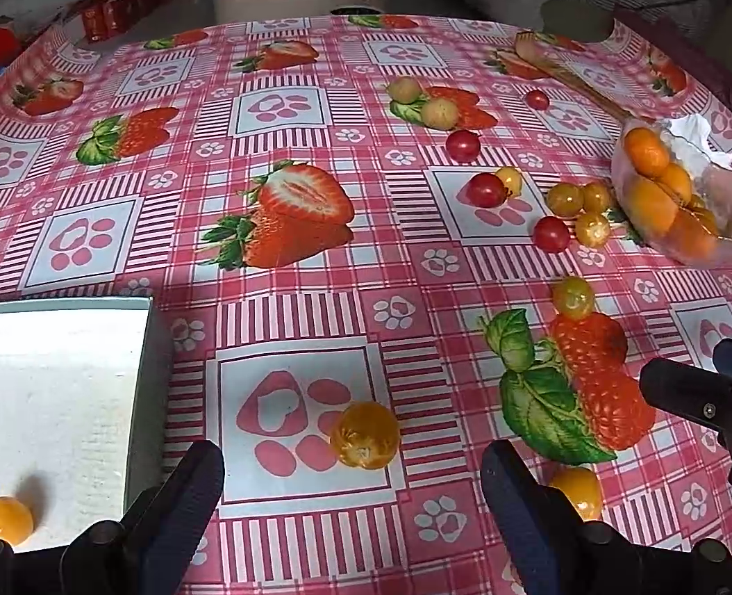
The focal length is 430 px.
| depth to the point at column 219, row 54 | 38 centimeters |
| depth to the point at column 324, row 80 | 34 centimeters |
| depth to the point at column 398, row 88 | 31 centimeters |
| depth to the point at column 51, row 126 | 30 centimeters |
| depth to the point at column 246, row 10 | 133 centimeters |
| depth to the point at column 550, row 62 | 42 centimeters |
